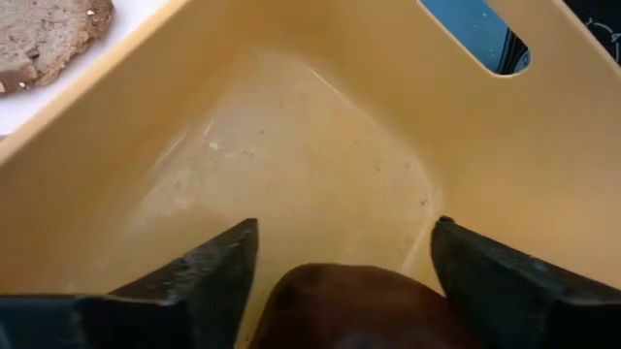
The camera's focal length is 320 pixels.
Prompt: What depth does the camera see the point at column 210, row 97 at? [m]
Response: ~0.15 metres

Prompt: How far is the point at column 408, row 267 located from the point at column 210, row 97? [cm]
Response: ~12 centimetres

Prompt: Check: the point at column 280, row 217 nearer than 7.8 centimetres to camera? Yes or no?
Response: no

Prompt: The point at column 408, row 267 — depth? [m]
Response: ~0.14 metres

